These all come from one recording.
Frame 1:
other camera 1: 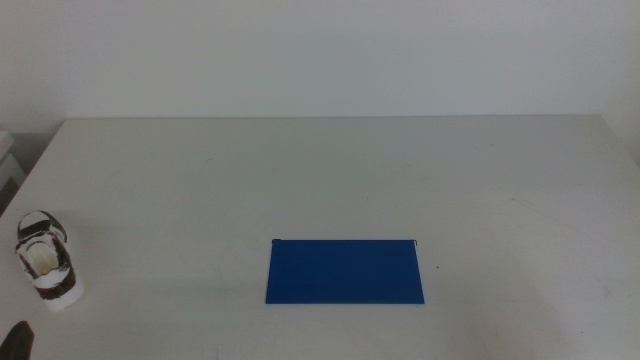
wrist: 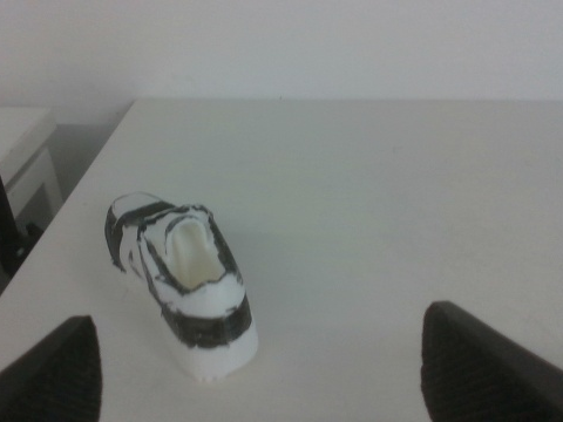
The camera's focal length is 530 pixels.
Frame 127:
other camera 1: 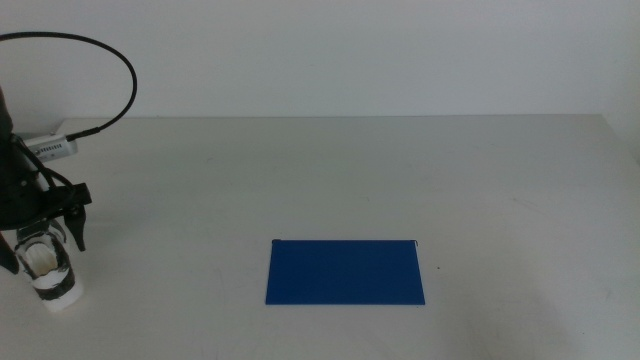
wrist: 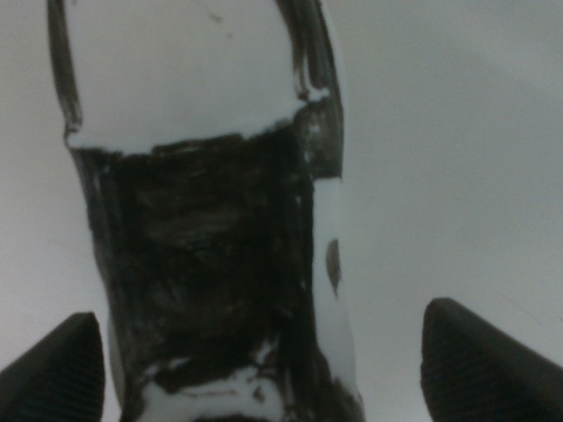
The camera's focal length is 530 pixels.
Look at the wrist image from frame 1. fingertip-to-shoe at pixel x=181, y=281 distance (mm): 173
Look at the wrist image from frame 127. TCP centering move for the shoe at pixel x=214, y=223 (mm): left: 9, up: 41
